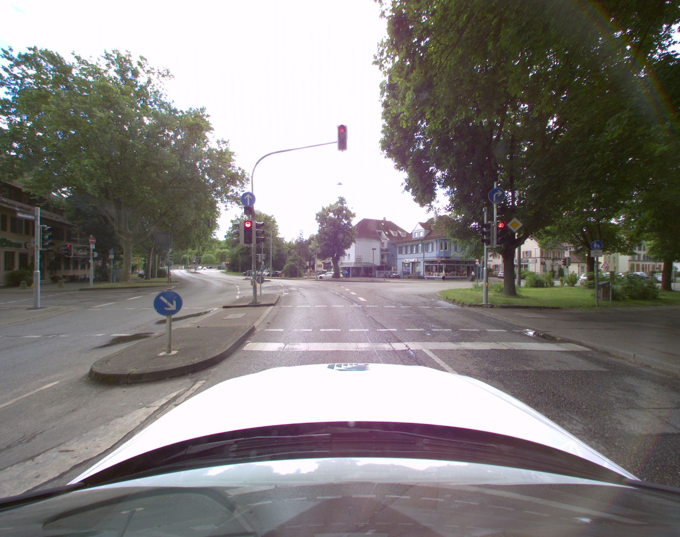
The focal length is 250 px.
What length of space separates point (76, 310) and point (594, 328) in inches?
689

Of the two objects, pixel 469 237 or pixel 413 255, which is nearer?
pixel 469 237

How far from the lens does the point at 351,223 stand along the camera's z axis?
34917mm

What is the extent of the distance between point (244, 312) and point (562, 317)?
36.9 feet

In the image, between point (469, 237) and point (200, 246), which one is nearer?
point (469, 237)

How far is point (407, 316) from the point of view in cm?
805

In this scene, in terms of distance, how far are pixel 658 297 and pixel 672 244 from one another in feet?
17.8

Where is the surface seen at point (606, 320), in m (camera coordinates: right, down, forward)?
(8.21, 1.67, 7.97)

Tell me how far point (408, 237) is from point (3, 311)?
5122 centimetres

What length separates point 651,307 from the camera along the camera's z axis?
36.8 ft

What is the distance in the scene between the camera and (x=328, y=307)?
979 cm

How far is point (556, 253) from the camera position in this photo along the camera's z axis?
5169 centimetres

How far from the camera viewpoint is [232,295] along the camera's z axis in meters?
15.2

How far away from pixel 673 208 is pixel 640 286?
14.3 feet

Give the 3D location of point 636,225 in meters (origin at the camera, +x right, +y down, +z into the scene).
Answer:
(17.80, -2.51, 15.50)

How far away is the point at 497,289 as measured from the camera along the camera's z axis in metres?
18.6

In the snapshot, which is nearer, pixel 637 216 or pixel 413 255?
pixel 637 216

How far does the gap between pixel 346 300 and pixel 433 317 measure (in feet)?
15.9

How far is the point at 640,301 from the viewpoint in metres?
12.7

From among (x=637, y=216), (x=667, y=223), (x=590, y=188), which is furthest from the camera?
(x=637, y=216)

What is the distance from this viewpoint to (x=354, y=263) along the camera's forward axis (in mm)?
56157

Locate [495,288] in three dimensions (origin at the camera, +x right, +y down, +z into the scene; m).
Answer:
(11.37, 1.58, 19.24)

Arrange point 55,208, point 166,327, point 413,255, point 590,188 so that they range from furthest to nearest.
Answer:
point 413,255, point 55,208, point 590,188, point 166,327
